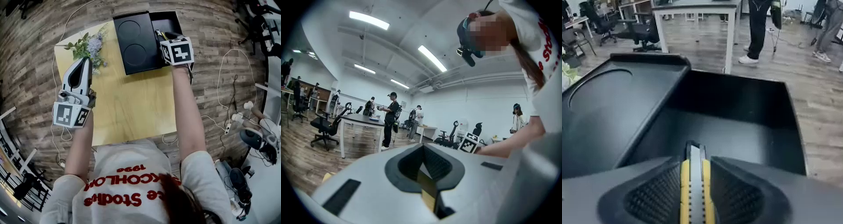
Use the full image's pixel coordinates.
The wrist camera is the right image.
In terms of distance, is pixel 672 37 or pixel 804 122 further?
pixel 672 37

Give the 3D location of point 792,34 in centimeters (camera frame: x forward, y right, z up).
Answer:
(244.3, 202.2, 162.5)

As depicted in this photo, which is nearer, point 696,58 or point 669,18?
point 696,58

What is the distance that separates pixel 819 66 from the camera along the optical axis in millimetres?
1581

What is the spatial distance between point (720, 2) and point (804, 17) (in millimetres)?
3914

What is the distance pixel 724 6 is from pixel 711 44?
130.1 centimetres

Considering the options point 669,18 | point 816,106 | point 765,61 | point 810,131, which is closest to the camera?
point 810,131

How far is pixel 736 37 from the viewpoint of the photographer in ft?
6.862

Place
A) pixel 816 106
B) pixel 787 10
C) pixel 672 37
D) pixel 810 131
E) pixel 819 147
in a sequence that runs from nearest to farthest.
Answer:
pixel 819 147
pixel 810 131
pixel 816 106
pixel 672 37
pixel 787 10

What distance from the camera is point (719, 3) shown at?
97.8cm

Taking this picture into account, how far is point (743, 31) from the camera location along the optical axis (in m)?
2.576

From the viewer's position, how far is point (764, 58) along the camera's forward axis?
1751 mm

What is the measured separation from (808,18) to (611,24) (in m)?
5.422

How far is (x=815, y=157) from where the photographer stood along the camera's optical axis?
835 millimetres

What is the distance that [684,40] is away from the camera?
7.686 ft

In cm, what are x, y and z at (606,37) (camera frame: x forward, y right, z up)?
(275.2, -247.6, 185.7)

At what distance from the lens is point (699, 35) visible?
98.26 inches

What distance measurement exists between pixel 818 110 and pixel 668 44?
2422mm

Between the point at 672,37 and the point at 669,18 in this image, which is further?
the point at 669,18

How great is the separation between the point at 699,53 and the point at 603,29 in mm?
2394

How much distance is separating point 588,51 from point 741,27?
11.892 feet

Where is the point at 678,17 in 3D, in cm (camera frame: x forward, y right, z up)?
(393.6, -78.6, 318.3)

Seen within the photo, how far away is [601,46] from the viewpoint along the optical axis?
2.555m
